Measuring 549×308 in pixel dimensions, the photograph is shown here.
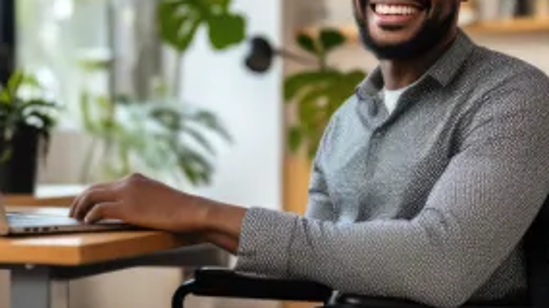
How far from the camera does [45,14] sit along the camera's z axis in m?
4.81

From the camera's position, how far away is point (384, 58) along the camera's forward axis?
1.70 metres

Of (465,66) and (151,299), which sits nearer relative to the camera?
(465,66)

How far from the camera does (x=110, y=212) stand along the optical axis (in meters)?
1.42

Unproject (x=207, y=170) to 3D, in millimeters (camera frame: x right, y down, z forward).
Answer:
(-269, 65, 4702)

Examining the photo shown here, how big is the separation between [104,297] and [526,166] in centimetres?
321

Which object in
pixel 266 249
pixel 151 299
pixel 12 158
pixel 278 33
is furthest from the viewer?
pixel 278 33

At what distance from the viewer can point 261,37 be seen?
16.9ft

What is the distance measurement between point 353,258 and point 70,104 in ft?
12.2

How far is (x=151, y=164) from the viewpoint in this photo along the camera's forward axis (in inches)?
177

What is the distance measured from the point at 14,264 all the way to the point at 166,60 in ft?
14.2

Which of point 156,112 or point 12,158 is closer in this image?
point 12,158

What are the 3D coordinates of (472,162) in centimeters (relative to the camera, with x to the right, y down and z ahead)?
(24, 1, 143)

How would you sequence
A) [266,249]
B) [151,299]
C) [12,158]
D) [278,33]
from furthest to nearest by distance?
[278,33]
[151,299]
[12,158]
[266,249]

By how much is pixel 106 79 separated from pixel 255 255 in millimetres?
3991

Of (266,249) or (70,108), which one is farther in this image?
(70,108)

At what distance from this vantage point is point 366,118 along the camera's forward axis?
5.80 ft

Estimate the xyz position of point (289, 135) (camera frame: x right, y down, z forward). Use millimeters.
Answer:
(65, -79, 5052)

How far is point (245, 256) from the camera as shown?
140 centimetres

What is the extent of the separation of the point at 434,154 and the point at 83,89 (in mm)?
3277

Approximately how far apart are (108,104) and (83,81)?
54cm

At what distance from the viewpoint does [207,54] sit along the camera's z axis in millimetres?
5504

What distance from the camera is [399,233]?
1.36m
